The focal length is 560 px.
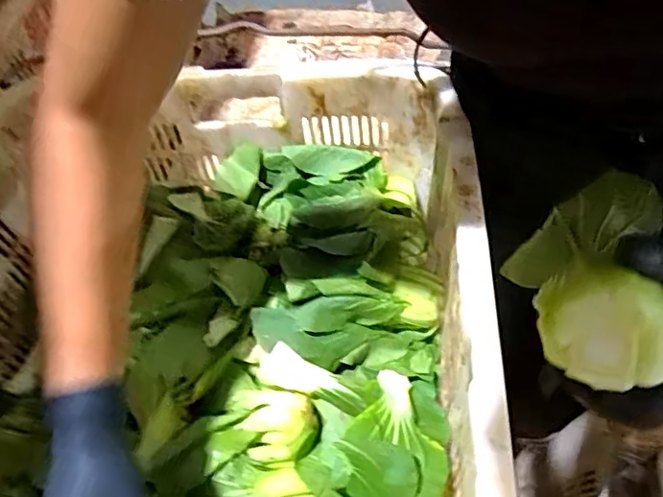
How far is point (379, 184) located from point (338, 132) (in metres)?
0.076

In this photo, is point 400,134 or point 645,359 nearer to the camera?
point 645,359

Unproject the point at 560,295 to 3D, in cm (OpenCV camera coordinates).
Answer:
(9.4, 1.9, 22.4)

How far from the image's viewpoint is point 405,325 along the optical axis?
59.0cm

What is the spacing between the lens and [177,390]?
1.739 ft

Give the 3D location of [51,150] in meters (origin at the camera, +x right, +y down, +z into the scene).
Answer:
(-0.179, -0.063, 0.376)

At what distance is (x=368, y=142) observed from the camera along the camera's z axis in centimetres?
65.2

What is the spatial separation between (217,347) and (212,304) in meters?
0.051

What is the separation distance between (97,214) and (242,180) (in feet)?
0.995

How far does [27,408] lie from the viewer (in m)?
0.511

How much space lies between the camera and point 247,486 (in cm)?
47.5

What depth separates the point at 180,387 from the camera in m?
0.532

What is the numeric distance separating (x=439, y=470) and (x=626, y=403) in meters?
0.269

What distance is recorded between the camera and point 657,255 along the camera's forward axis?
0.718 ft

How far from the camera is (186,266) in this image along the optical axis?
62.8cm

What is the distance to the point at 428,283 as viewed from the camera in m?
0.575

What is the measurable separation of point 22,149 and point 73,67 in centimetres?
31.8

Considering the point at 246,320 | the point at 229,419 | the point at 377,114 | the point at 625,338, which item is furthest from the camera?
the point at 377,114

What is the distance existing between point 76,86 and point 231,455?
30.8 centimetres

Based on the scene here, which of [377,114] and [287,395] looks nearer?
[287,395]

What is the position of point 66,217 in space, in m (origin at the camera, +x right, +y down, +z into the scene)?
(-0.169, -0.020, 0.376)

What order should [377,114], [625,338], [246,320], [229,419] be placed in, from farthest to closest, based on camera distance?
[377,114] > [246,320] > [229,419] > [625,338]

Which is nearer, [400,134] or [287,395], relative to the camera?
[287,395]
